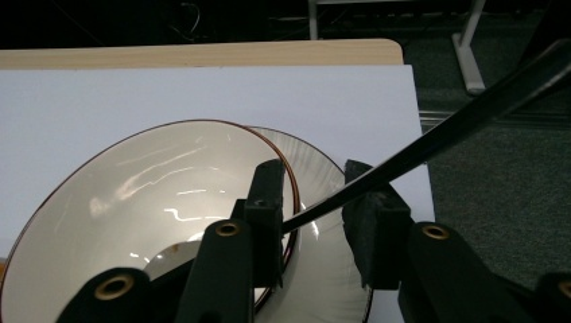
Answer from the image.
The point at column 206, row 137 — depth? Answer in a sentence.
Its depth is about 0.154 m.
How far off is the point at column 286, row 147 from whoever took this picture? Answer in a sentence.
It's roughly 0.200 m from the lens.
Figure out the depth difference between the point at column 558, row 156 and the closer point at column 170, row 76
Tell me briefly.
0.669 m.
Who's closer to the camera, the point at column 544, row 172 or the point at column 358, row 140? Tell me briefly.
Closer: the point at column 358, row 140
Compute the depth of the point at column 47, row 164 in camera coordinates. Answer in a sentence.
It's 0.260 m away.
